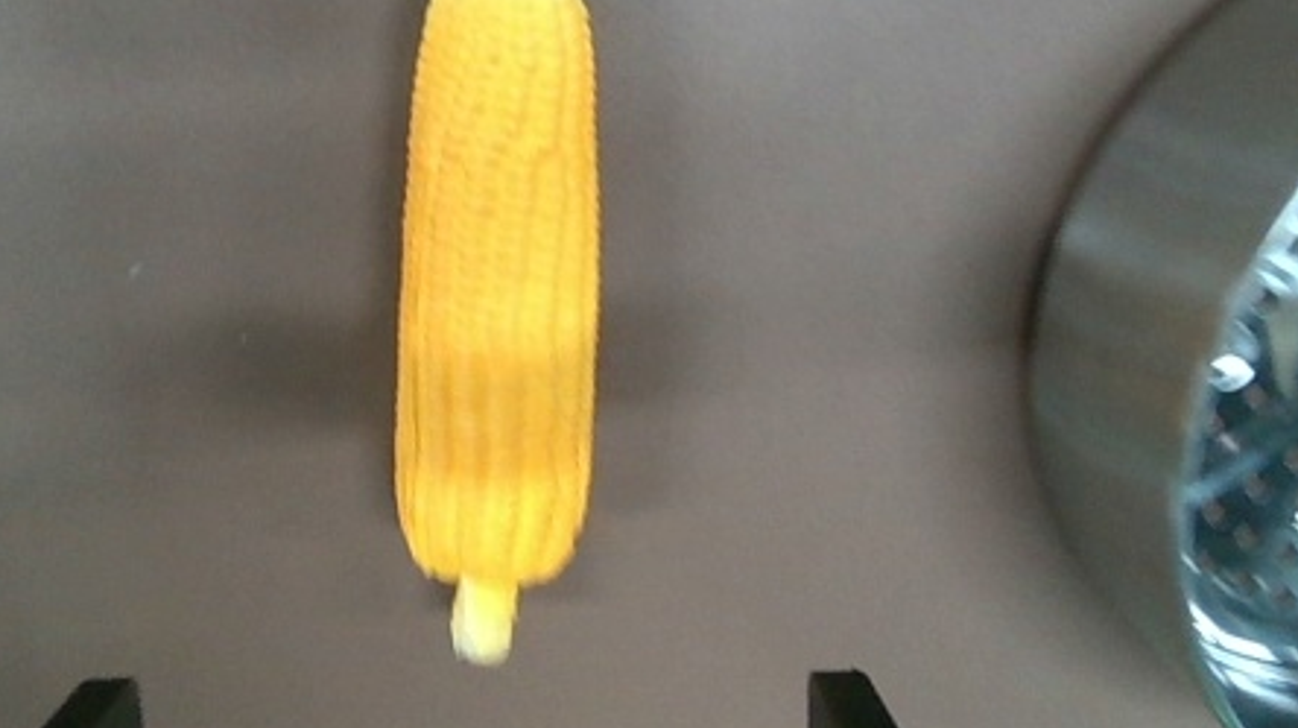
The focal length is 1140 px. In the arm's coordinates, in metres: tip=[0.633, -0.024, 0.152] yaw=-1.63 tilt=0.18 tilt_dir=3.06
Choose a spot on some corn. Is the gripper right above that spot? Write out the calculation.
Corn: at (498, 311)
Spot straight below the gripper: (504, 400)
Error right in the image ≈ -0.001 m
Error up in the image ≈ 0.022 m
Image right, in the arm's axes = (cos(yaw), sin(yaw)) = (cos(-1.63), sin(-1.63)) = (-0.059, -0.998)
Image up, in the arm's axes = (-sin(yaw), cos(yaw)) = (0.998, -0.059)
Move = error right × image right + error up × image up = -0.001 × (-0.059, -0.998) + 0.022 × (0.998, -0.059) = (0.022, 0.000) m
Goal = tip + move = (0.633, -0.024) + (0.022, 0.000) = (0.655, -0.024) m
Distance to move = √(0.022² + 0.000²) = 0.022 m
Lined up (within 0.02 m)? 0.022 ≥ 0.02, so no
